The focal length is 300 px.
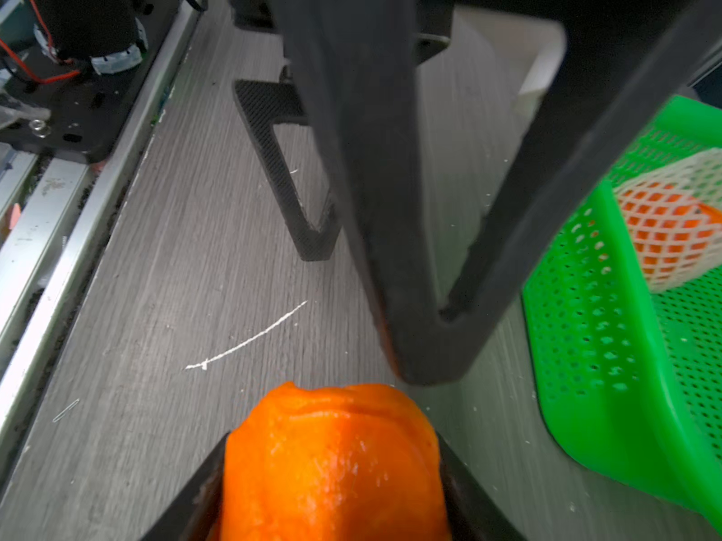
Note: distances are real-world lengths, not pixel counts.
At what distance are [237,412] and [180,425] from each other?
2.9 cm

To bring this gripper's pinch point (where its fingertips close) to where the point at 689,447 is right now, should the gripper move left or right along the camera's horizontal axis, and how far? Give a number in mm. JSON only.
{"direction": "right", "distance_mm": 124}

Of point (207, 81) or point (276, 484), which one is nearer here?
point (276, 484)

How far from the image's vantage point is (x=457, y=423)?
195 mm

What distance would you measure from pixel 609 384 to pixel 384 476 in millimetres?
154

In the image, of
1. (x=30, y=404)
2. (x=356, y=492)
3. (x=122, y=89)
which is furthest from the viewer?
(x=122, y=89)

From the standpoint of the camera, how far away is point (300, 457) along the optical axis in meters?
0.066

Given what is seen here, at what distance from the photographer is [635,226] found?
9.64 inches

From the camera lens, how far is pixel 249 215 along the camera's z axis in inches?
8.39

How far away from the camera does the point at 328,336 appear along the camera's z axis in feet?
0.635

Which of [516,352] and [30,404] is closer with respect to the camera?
[30,404]

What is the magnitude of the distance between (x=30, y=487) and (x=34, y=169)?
0.179 meters

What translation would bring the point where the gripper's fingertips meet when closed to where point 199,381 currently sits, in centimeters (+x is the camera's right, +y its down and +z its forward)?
(-8.3, 0.7, 6.7)

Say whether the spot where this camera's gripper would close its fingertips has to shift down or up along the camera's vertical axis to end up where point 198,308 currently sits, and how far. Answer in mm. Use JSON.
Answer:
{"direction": "up", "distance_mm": 30}

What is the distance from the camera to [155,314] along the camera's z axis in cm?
16.9

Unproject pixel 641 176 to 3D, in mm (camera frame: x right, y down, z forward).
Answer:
(211, -66, 251)

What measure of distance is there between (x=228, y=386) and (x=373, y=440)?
126 mm

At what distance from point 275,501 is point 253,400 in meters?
0.114

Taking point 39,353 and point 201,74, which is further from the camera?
point 201,74

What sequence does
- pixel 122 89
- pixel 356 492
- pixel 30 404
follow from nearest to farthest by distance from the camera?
pixel 356 492
pixel 30 404
pixel 122 89

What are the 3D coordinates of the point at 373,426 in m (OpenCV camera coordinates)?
(0.003, 0.035, 0.072)

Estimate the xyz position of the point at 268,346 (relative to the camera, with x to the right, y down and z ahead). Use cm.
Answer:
(-5.7, 4.3, 18.0)

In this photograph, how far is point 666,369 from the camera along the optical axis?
0.130 m

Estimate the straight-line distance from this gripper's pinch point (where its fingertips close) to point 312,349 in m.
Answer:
0.095

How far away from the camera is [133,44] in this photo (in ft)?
0.718

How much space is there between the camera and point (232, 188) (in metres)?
0.218
